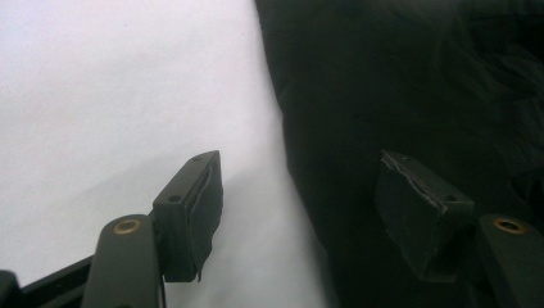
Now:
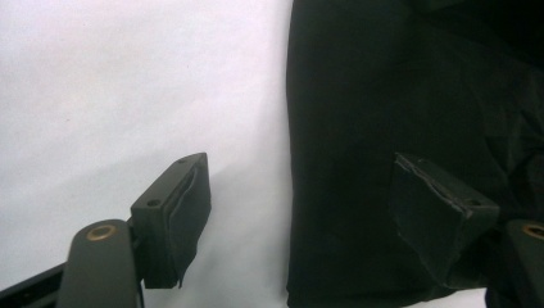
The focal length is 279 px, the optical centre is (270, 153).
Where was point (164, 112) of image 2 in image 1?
[98, 180]
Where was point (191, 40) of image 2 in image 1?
[133, 97]
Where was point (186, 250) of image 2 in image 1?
on the gripper
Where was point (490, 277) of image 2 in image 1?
on the gripper
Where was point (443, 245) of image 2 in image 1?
on the gripper
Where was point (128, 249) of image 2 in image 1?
on the gripper
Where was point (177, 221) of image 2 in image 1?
on the gripper
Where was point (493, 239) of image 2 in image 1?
on the gripper
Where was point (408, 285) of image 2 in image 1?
out of view
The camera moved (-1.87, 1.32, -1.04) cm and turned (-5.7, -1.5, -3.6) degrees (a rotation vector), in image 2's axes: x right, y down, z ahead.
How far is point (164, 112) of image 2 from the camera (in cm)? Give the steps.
Same point in image 1: (98, 180)
Lens distortion: small
With the camera's turn undone = (98, 180) rotated by (5.7, 1.5, 3.6) degrees = (108, 142)
Shift in x = 108 - 164 = -56 px
Pixels from centre = 108 - 270 = -162 px
Depth = (focal length * move right - pixels from centre * move ahead) / shift = (279 * (-1.87) - (-162) * (-1.04)) / (-56) = (-521.73 - 168.48) / (-56) = -690.21 / (-56) = 12.3 cm
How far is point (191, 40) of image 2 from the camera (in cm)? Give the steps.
Same point in image 1: (133, 97)
Lens distortion: small
With the camera's turn undone = (133, 97) rotated by (5.7, 1.5, 3.6) degrees = (143, 60)
Shift in x = 143 - 191 = -48 px
Pixels from centre = 143 - 270 = -127 px
Depth = (focal length * move right - pixels from centre * move ahead) / shift = (279 * (-1.87) - (-127) * (-1.04)) / (-48) = (-521.73 - 132.08) / (-48) = -653.81 / (-48) = 13.6 cm
